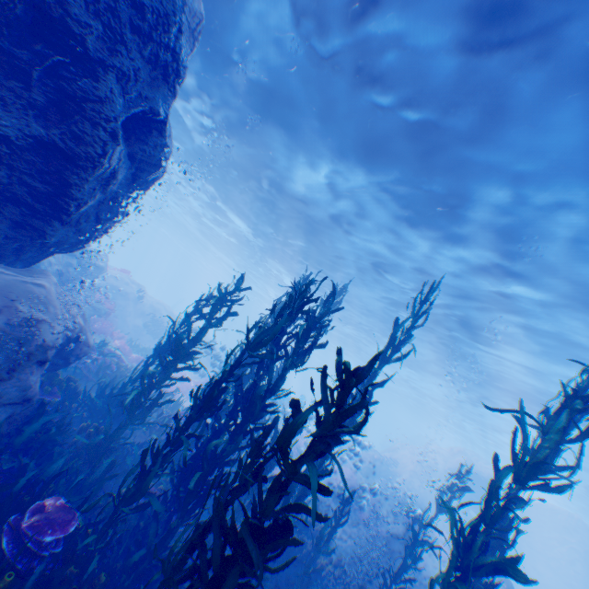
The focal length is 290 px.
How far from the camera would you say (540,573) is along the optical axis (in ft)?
80.1

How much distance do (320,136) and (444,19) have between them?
553cm

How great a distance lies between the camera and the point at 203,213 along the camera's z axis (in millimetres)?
31172

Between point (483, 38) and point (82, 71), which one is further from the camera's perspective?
point (483, 38)

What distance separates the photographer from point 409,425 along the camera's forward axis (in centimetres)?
7956

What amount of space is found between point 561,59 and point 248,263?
3433 cm

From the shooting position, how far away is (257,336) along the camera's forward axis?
16.3 ft

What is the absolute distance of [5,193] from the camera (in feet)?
18.2

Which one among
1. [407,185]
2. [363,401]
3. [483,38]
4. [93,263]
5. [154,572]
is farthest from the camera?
[93,263]

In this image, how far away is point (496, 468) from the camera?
4.75 metres

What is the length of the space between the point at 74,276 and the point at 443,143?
16.6 m

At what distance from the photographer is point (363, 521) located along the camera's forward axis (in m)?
19.6

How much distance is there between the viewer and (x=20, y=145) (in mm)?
5219

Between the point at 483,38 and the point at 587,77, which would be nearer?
the point at 587,77

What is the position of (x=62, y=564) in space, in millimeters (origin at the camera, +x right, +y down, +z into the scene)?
(-3508, 4077, 4445)

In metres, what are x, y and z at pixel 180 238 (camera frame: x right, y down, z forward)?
(-22.23, -10.89, 57.59)

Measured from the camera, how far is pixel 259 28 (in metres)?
9.12

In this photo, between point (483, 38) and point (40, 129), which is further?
point (483, 38)

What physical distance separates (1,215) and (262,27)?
28.9 feet

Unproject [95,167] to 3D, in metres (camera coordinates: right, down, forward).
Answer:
(-3.90, -2.49, 5.76)

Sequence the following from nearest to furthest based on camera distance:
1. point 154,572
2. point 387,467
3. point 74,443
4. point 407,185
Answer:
1. point 154,572
2. point 74,443
3. point 407,185
4. point 387,467

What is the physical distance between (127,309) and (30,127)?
19.4m

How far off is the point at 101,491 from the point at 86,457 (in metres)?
0.87
